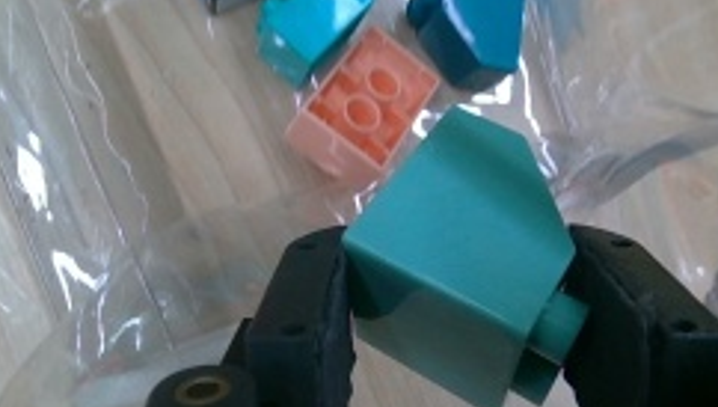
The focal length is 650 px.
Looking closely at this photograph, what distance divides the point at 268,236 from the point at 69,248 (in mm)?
63

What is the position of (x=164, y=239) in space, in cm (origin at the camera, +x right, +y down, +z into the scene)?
(-6.4, 1.2, 22.0)

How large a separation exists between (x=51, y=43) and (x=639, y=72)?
0.711ft

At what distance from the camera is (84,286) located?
0.705 ft

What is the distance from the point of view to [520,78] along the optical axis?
24.8 cm

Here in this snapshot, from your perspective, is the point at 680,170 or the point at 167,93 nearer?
the point at 167,93

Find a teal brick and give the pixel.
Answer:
(458,277)

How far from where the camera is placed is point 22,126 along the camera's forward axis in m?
0.214

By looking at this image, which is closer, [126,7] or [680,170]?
[126,7]

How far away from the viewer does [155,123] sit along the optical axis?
221mm

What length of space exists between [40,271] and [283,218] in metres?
0.079

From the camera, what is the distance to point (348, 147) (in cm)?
19.6

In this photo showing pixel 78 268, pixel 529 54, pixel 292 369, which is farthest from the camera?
pixel 529 54

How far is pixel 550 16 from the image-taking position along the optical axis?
252mm

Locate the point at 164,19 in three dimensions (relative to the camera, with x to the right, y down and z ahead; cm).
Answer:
(-6.4, -6.1, 22.3)

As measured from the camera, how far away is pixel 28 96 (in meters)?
0.214

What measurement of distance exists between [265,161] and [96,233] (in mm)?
59

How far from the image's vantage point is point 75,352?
0.701 ft
